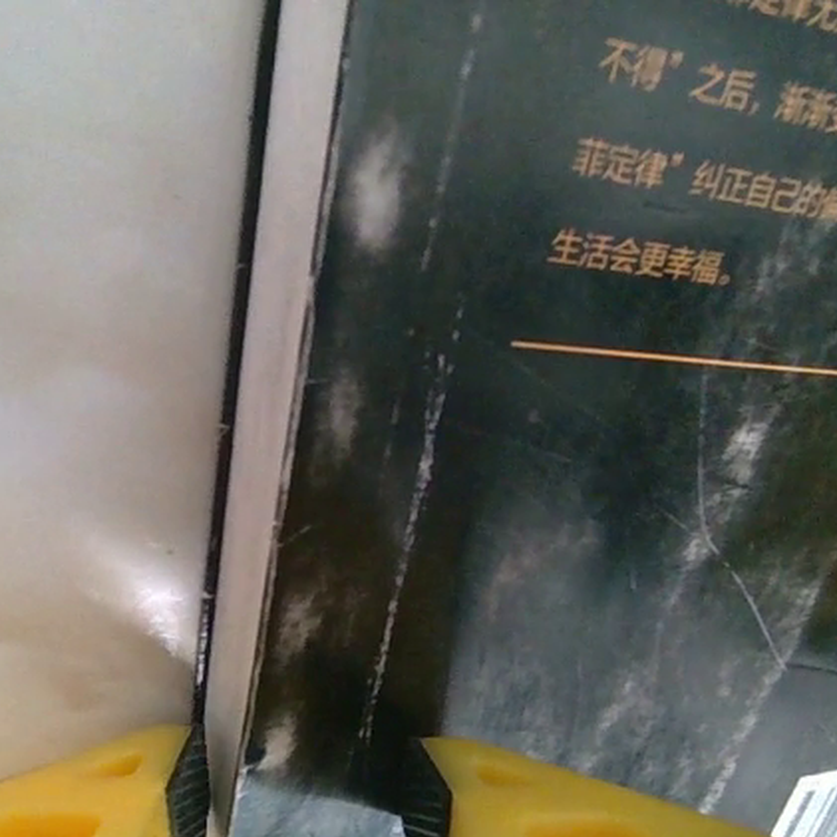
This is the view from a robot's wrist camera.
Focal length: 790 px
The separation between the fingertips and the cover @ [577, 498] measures 4 cm.
